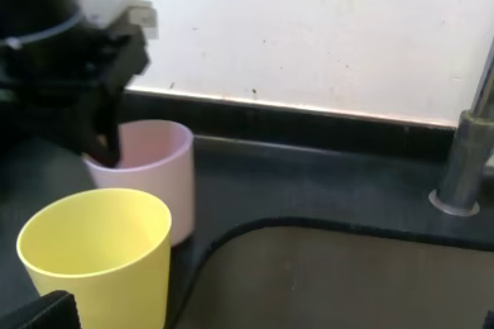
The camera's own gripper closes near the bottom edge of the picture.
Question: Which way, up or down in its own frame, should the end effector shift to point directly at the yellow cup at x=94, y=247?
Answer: Go down.

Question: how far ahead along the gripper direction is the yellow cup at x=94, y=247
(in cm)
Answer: Approximately 13.4 cm.

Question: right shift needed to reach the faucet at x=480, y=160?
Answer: Yes.

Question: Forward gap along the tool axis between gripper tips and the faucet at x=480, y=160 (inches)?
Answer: Estimated 10.5 in.

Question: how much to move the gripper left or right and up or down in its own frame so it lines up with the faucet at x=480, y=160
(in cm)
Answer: Move 17.6 cm to the right and 8.6 cm down.

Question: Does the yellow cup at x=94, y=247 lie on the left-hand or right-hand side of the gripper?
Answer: For the yellow cup at x=94, y=247, it's left.

